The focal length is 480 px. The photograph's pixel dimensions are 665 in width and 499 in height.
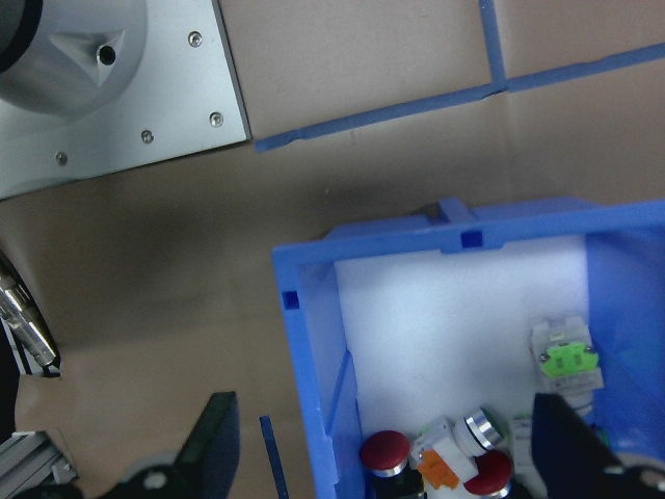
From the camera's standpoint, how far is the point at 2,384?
16.74 inches

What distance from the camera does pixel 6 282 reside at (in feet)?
1.365

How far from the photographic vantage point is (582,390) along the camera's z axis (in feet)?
1.094

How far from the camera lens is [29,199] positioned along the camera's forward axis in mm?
417

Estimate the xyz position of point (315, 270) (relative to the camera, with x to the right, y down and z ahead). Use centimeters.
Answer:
(-1.3, 1.3, 29.3)

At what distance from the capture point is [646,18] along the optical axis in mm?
322

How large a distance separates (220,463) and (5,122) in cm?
40.2

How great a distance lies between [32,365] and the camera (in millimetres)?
436

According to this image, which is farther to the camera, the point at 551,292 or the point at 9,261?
the point at 9,261

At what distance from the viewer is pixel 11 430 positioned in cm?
44.3

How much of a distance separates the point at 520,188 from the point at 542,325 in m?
0.102

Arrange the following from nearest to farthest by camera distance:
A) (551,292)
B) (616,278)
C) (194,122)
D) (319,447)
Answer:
(319,447) → (616,278) → (551,292) → (194,122)

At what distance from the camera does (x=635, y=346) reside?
0.940 feet

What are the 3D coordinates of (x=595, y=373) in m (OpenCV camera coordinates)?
(0.178, 0.085, 0.330)

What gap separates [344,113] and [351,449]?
0.794 feet

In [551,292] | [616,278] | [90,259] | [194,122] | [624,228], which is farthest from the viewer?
[90,259]

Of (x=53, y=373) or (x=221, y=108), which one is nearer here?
(x=221, y=108)

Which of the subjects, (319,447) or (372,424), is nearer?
(319,447)

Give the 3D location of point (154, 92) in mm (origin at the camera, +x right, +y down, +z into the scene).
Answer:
(-143, -123, 375)

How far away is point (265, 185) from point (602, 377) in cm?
28.3

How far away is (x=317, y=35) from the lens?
35.6 centimetres

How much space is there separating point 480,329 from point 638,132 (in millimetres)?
177

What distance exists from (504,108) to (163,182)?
272mm
